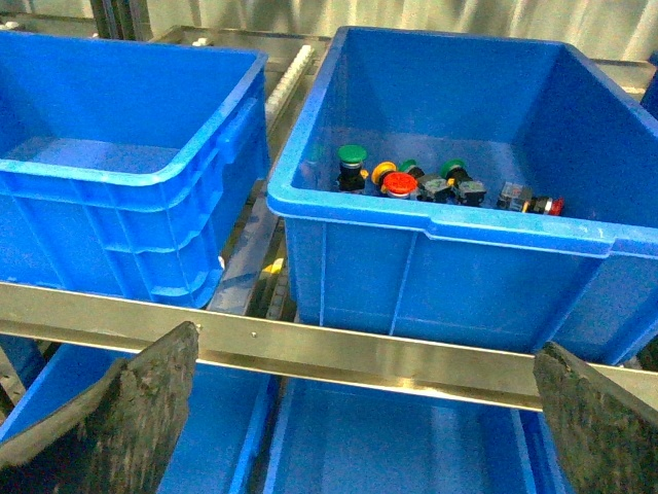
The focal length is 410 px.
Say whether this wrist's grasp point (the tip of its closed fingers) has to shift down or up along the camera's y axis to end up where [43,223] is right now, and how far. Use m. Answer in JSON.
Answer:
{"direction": "up", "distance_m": 0.048}

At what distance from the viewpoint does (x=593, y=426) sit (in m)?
0.082

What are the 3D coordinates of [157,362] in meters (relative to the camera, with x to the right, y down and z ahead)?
(-0.034, 0.022, 0.082)

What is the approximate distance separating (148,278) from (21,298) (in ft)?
0.394

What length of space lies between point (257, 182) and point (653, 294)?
50.3 centimetres

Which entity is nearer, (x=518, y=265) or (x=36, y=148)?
(x=518, y=265)

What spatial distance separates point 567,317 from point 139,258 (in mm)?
390

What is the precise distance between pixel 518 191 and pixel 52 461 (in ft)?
2.025

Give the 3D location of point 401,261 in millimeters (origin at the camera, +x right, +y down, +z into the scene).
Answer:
(60, 7, 338)

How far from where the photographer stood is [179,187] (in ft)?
1.183

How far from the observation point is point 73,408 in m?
0.067

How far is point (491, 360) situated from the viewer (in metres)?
0.359

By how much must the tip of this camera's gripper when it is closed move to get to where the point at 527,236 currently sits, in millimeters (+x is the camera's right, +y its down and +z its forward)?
(128, -33, 179)

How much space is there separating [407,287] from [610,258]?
0.154 m

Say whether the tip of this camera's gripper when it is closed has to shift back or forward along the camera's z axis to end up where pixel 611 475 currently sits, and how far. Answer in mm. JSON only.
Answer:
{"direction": "back", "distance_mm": 24}

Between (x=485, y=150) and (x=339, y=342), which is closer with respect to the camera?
(x=339, y=342)

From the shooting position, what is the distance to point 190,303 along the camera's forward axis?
42.8 centimetres

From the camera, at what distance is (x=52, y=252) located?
399 millimetres

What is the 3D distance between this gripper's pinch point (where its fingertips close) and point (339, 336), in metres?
0.277

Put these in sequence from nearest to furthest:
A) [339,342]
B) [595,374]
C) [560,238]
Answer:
[595,374] → [560,238] → [339,342]

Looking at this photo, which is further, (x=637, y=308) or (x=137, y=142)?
(x=137, y=142)

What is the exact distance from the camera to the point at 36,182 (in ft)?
1.108

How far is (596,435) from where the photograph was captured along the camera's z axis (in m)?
0.081

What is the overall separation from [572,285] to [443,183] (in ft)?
1.009

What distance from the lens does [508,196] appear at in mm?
578

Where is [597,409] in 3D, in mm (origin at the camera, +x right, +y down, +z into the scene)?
(54, 31, 81)

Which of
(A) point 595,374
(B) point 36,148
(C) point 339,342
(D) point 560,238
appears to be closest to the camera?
(A) point 595,374
